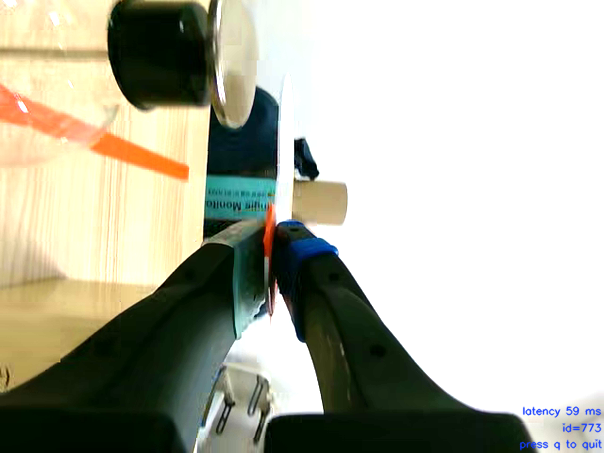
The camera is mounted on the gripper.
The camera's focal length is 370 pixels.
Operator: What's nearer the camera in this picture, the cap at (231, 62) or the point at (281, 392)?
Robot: The cap at (231, 62), I think.
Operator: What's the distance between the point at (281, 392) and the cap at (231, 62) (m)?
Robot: They're about 2.449 m apart.
